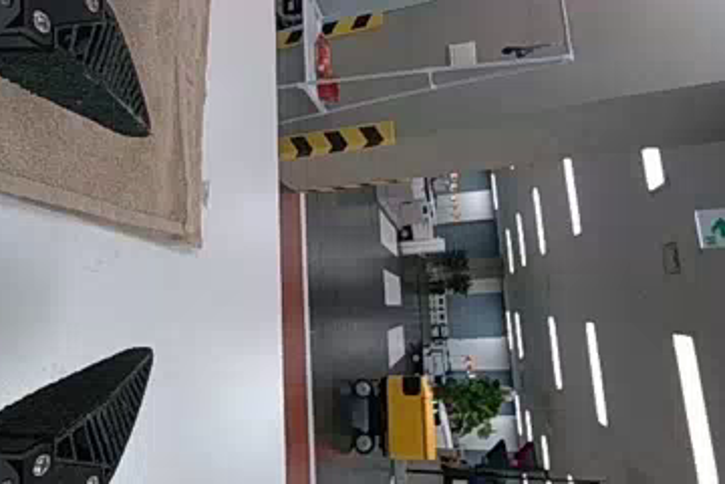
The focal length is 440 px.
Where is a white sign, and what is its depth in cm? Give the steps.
Location: (719, 220)
Endpoints: (718, 210), (721, 247)
Size in pixels = sqrt((721 - 718)^2 + (247 - 210)^2) = 37 px
Actual size: about 20.8 cm
Depth = focal length * actual size / size in pixels = 440 * 20.8 / 37 = 247.4 cm
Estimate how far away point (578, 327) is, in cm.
614.4
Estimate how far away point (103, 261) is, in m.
0.281
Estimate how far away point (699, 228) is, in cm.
251.7
